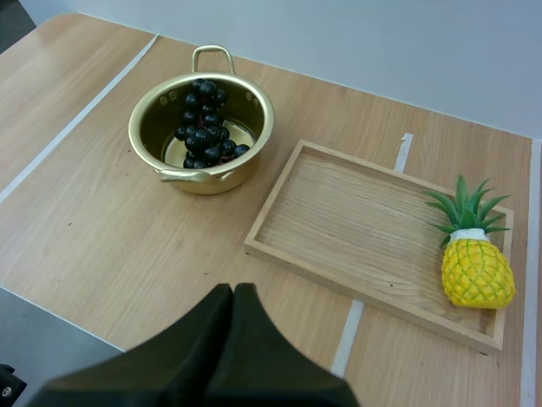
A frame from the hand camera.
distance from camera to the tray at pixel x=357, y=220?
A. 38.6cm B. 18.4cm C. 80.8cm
A
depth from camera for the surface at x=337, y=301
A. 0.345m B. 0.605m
A
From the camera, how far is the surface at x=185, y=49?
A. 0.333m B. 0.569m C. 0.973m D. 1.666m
B
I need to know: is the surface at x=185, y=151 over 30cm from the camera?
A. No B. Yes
B
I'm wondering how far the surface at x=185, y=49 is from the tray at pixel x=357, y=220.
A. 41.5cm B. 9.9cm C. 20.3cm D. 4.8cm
A
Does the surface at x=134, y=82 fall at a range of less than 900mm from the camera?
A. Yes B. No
A
